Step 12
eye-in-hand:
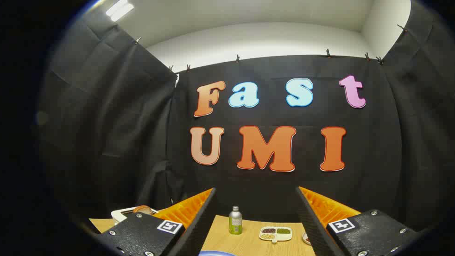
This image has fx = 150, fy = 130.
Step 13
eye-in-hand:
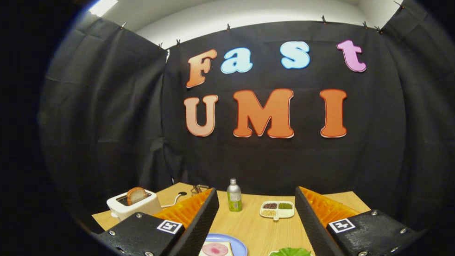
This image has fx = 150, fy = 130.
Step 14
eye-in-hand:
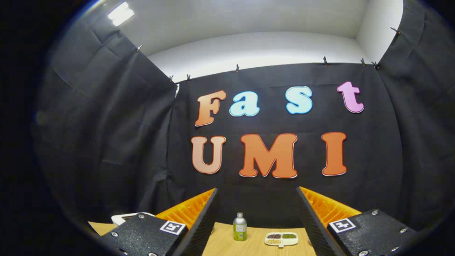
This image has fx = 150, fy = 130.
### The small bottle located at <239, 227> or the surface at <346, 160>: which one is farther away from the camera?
surface at <346, 160>

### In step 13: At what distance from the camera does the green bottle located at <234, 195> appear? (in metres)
0.64

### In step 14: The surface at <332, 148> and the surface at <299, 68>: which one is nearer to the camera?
surface at <332, 148>

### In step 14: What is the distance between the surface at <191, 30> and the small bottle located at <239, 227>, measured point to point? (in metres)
2.98

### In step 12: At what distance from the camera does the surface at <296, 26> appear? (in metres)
1.64

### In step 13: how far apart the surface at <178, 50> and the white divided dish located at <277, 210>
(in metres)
1.72

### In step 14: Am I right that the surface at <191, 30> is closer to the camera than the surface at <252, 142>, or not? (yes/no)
no

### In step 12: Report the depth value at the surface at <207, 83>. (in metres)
1.38

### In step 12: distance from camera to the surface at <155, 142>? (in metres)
1.27

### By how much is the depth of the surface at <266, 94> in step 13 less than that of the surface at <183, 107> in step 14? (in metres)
0.59

